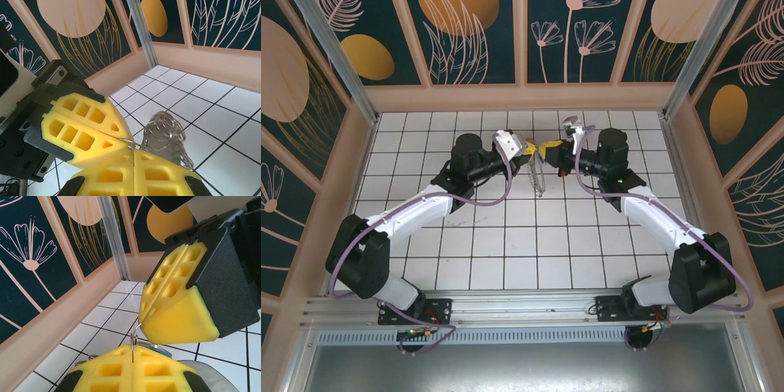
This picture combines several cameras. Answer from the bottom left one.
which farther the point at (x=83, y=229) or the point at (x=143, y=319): The point at (x=83, y=229).
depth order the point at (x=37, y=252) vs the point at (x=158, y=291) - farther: The point at (x=37, y=252).
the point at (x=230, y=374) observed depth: 32.8 centimetres.
